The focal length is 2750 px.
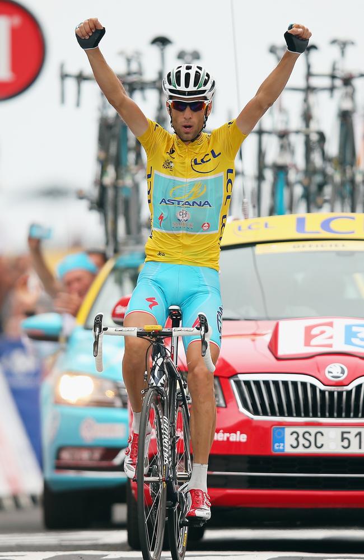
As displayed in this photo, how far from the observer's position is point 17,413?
26.5 metres

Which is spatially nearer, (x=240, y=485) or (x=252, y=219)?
(x=240, y=485)

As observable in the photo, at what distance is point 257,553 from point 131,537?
118cm

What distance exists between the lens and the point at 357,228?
16.0 m

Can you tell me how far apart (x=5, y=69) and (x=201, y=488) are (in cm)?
3533

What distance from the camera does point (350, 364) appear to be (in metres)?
13.3

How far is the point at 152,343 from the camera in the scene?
39.3 ft

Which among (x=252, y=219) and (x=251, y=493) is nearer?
(x=251, y=493)

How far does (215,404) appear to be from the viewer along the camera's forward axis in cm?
1242

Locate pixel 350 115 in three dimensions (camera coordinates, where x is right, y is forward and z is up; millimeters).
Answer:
(2446, 39969, 2397)

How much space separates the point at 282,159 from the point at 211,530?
21.6m

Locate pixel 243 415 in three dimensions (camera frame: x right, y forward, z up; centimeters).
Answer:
(30, 1327, -65)

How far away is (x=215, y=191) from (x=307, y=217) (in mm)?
3743

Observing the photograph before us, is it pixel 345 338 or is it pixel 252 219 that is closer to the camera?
pixel 345 338

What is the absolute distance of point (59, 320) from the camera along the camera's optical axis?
18922 mm

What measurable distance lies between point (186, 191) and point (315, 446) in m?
1.46

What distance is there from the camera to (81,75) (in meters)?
33.7

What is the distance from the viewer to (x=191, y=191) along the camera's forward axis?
12.6 m

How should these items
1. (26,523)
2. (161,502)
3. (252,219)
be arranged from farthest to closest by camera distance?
(26,523) > (252,219) > (161,502)

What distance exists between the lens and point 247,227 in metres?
16.4

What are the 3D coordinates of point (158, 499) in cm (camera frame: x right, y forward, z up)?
(-10, 1172, -94)

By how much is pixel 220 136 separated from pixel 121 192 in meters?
21.6

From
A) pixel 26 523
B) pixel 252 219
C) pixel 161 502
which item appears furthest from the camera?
pixel 26 523
